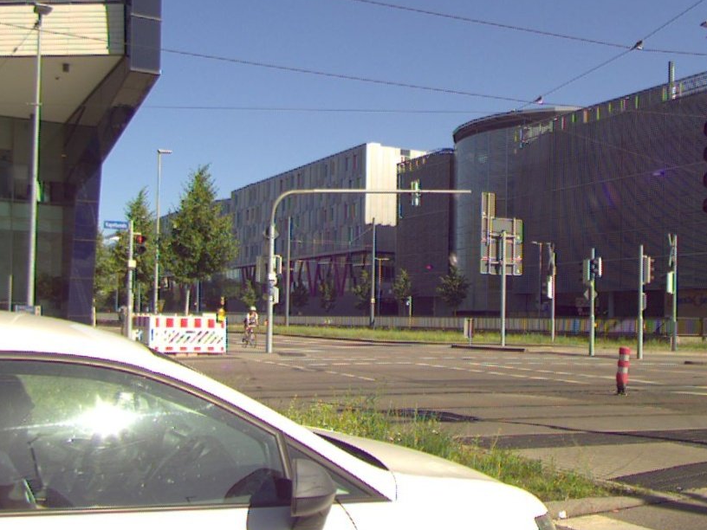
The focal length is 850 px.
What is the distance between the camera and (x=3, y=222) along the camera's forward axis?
33.3m

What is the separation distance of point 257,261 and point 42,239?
1482cm

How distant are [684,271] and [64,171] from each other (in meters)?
61.6

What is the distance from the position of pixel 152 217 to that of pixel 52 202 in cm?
713

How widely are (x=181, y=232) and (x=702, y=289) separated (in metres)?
56.7

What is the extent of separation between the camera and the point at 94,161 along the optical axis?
31.3 meters

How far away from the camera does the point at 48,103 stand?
104ft

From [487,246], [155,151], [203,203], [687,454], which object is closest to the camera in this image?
[687,454]

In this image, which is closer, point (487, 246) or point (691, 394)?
point (691, 394)

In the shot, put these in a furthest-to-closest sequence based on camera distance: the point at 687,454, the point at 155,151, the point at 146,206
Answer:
1. the point at 146,206
2. the point at 155,151
3. the point at 687,454

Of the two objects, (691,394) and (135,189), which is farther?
(135,189)

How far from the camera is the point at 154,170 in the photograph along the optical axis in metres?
40.6

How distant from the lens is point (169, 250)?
3585 centimetres

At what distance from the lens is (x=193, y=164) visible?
36823mm

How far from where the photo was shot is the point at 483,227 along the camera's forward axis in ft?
113

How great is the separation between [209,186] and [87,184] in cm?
649

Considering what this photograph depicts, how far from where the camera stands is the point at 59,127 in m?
34.1

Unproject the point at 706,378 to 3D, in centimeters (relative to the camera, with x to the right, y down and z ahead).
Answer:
(740, 231, 1782)

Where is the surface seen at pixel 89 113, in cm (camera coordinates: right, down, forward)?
(-1013, -557, 3300)

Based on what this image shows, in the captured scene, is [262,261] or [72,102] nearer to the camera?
[262,261]

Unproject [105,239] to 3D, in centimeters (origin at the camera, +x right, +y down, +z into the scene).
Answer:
(-1581, -154, 5440)

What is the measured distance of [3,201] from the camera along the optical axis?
32965 millimetres

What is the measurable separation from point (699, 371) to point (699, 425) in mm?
10479
